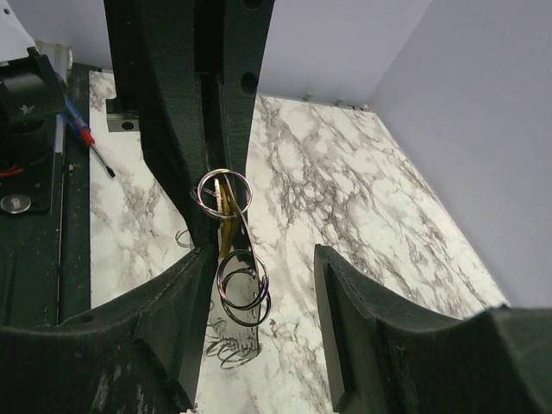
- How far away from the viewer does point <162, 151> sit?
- 16.8 centimetres
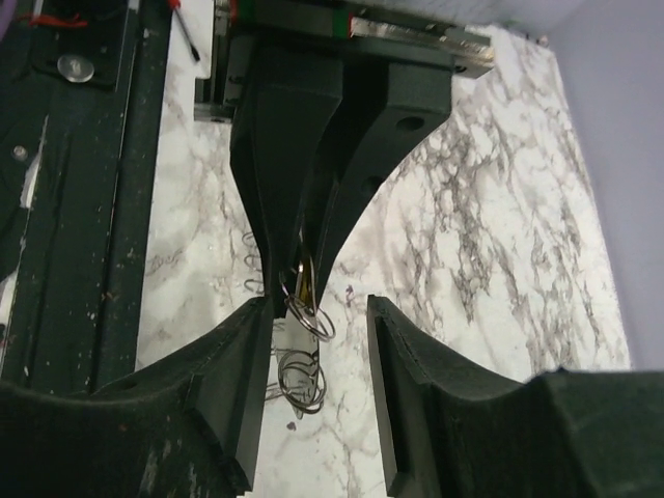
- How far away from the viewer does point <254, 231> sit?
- 18.8 centimetres
